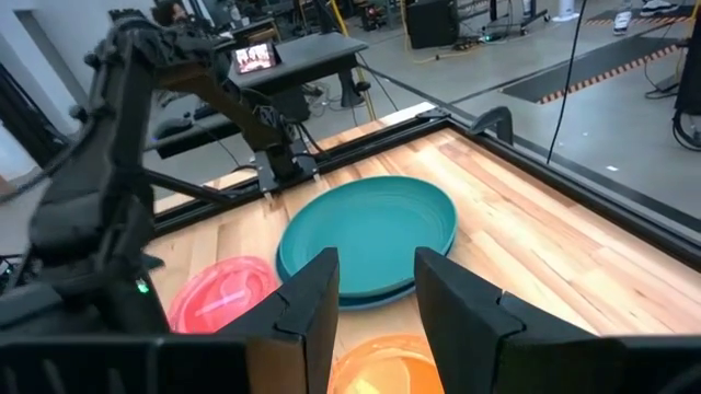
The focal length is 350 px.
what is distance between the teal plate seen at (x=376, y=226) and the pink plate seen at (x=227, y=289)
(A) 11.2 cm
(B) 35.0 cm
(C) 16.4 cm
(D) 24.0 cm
(D) 24.0 cm

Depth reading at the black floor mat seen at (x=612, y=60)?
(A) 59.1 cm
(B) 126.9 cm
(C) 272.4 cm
(C) 272.4 cm

